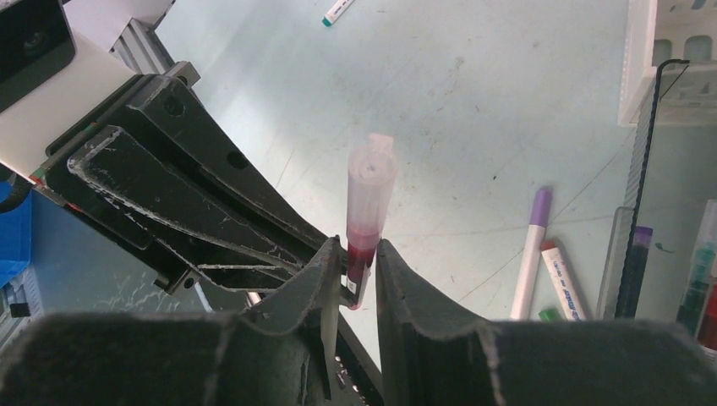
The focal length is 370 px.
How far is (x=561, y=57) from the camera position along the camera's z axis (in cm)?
32.5

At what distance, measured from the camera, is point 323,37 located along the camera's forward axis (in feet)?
1.51

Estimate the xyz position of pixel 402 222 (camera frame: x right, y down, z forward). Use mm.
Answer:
(42, 19, 369)

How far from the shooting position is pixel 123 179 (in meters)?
0.13

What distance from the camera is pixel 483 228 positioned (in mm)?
332

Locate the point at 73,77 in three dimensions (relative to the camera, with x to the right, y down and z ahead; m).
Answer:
(-0.113, -0.049, 0.141)

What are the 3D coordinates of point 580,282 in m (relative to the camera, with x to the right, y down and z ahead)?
(0.176, 0.063, 0.290)

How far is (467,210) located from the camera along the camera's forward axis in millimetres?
341

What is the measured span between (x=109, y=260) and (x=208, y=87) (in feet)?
1.05

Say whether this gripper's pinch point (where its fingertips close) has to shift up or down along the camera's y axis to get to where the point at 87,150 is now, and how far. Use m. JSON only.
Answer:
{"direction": "up", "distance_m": 0.035}

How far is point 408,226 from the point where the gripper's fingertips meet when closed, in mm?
221

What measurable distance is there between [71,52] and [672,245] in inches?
14.81

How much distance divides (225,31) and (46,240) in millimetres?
524

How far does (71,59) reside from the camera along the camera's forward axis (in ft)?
0.46

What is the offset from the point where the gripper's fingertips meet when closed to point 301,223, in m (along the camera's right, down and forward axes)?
(-0.026, -0.008, 0.017)

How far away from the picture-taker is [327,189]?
418 mm

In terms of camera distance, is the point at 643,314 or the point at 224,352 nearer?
the point at 224,352

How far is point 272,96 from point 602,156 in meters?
0.38

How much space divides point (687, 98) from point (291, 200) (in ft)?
1.20

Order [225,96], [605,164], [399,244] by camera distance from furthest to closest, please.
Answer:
1. [225,96]
2. [399,244]
3. [605,164]

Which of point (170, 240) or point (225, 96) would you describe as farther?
point (225, 96)

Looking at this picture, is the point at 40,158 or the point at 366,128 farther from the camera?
the point at 366,128

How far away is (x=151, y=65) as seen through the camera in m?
0.62

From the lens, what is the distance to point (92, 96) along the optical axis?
0.475 ft

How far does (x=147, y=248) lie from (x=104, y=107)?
0.07 m

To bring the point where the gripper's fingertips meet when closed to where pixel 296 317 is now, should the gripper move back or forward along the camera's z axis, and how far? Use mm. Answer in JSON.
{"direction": "back", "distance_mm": 76}

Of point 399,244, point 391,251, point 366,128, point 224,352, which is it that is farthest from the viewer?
point 366,128
